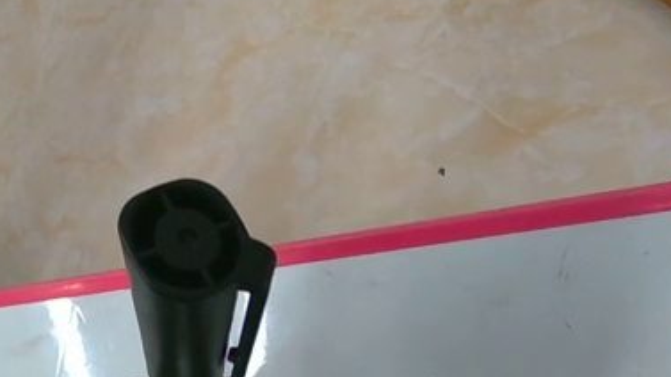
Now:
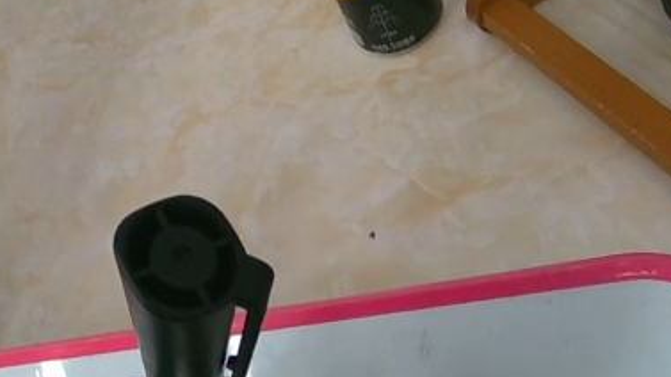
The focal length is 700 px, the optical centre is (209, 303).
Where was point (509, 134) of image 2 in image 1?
[599, 59]
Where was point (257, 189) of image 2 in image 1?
[311, 124]
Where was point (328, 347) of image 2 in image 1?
[445, 271]
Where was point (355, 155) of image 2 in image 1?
[421, 85]
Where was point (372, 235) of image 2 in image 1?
[442, 172]
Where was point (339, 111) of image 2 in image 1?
[402, 38]
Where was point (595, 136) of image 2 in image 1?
out of view
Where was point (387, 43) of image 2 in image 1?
out of view
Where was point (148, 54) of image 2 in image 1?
out of view
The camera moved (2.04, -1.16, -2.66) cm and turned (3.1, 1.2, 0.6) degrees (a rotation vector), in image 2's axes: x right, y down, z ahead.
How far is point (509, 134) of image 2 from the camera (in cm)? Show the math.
Match in image 1: (599, 59)
Lens distortion: small
Corrected for the turn = (599, 59) rotated by (-3.1, -1.2, -0.6) degrees = (571, 99)
Disparity in x = 571 - 509 = 62 px
Pixels from centre = 571 - 209 = 362 px
Depth = (focal length * move right - pixels from centre * move ahead) / disparity = (700 * 2.04 - 362 * (-2.66)) / 62 = (1428 - (-962.92)) / 62 = 2390.92 / 62 = 38.6 cm
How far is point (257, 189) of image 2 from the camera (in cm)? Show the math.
Match in image 1: (311, 124)
Lens distortion: small
Corrected for the turn = (311, 124) rotated by (-3.1, -1.2, -0.6) degrees = (293, 163)
Disparity in x = 293 - 257 = 36 px
Pixels from centre = 293 - 209 = 84 px
Depth = (focal length * move right - pixels from centre * move ahead) / disparity = (700 * 2.04 - 84 * (-2.66)) / 36 = (1428 - (-223.44)) / 36 = 1651.44 / 36 = 45.9 cm
